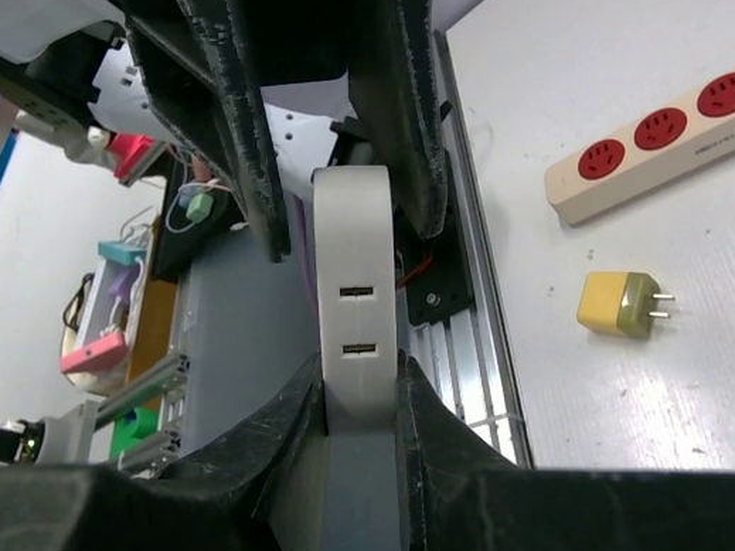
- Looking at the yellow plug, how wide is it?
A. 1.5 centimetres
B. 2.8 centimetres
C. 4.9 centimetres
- C.
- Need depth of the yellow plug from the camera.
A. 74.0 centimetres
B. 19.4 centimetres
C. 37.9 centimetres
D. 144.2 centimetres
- C.
